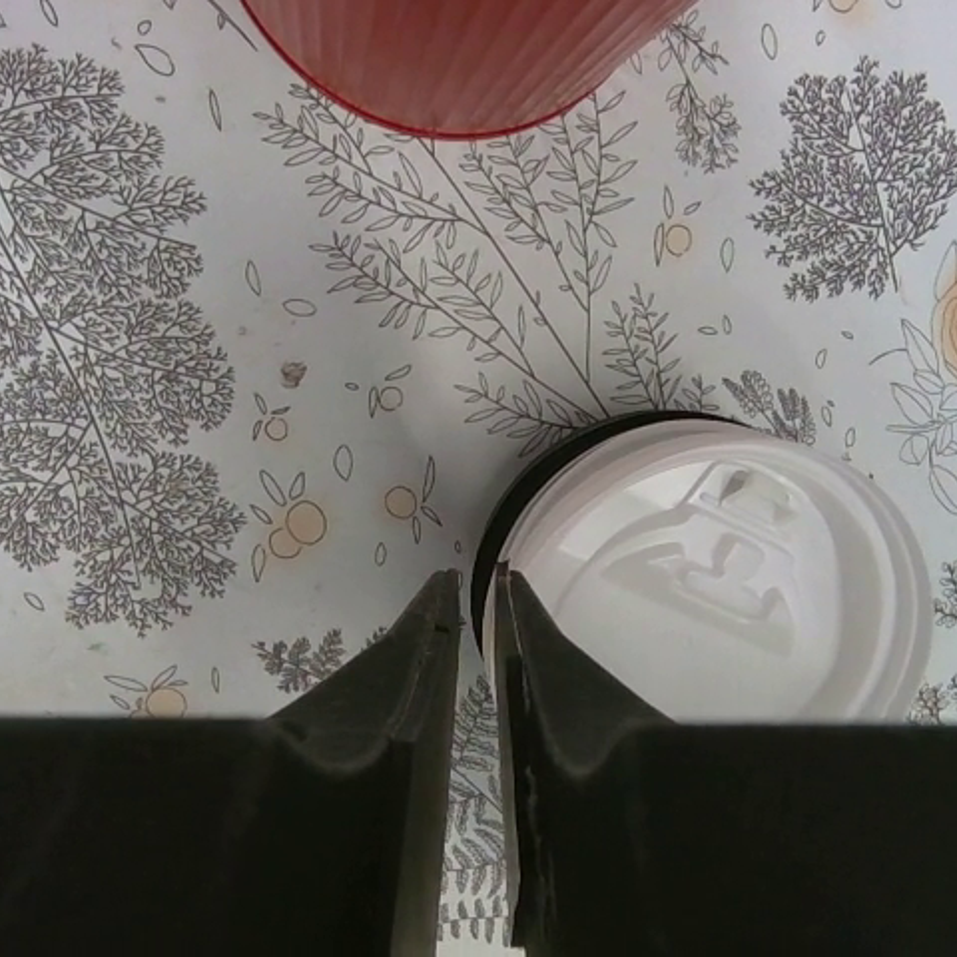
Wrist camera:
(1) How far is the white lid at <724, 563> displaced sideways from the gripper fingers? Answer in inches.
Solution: Right: 2.3 inches
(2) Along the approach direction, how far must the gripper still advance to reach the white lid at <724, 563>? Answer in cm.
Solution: 2.3 centimetres
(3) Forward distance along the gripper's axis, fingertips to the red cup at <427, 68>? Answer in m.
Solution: 0.063 metres
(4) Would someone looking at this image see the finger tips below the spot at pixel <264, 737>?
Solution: No
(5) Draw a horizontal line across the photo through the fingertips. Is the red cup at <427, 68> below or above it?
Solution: Above
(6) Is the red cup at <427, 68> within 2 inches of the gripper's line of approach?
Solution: No
